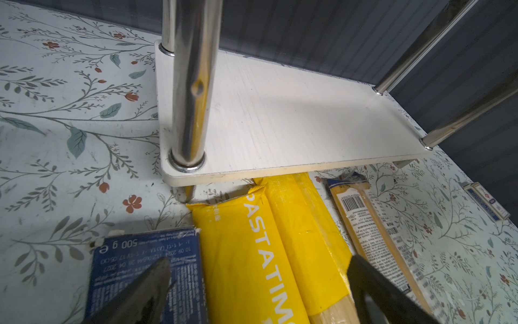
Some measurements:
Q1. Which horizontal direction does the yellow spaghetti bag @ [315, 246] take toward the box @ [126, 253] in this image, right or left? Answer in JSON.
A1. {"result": "left"}

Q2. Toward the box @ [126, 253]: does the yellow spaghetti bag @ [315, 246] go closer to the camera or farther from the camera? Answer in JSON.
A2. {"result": "closer"}

